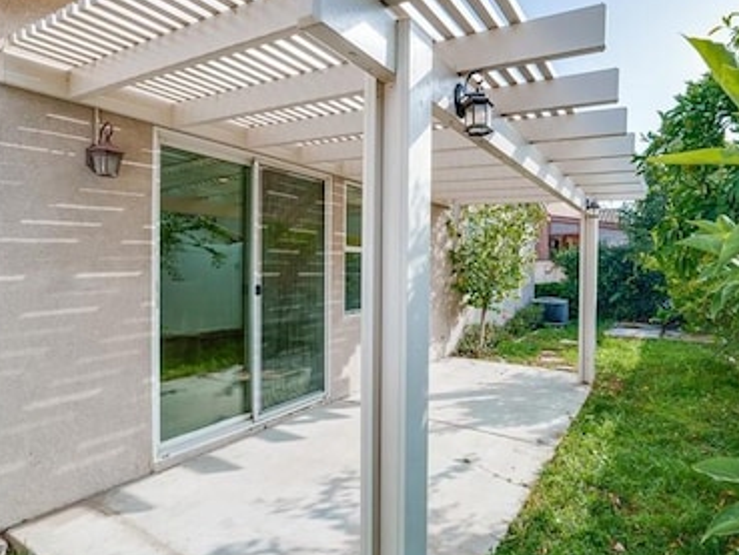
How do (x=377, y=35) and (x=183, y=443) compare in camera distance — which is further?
(x=183, y=443)

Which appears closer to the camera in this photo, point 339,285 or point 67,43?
point 67,43

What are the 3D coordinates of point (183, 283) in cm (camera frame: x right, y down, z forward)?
(-179, 6, 511)

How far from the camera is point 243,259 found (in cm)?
564

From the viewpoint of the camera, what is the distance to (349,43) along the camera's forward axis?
2.13 meters

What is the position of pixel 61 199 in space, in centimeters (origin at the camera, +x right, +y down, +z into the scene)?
(-239, -62, 420)

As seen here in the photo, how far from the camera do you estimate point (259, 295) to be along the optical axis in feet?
19.0

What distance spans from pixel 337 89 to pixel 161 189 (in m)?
2.25

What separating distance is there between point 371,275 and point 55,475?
135 inches

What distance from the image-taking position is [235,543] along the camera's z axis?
3694 millimetres

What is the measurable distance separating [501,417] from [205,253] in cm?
415

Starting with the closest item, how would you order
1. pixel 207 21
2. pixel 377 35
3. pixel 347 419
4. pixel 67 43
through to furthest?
1. pixel 377 35
2. pixel 207 21
3. pixel 67 43
4. pixel 347 419

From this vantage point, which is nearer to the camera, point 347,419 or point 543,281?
point 347,419

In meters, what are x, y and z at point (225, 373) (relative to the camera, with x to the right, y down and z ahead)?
(-1.53, 1.04, 5.61)

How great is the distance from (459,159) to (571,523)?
3.99 meters

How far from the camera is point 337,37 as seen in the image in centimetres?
209

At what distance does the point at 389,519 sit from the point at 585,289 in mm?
6835

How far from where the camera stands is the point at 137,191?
4.68 meters

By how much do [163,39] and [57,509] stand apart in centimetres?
365

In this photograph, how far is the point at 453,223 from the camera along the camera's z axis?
10880 millimetres

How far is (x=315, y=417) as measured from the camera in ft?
21.1

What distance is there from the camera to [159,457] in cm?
494

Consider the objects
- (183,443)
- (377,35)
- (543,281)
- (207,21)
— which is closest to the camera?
(377,35)
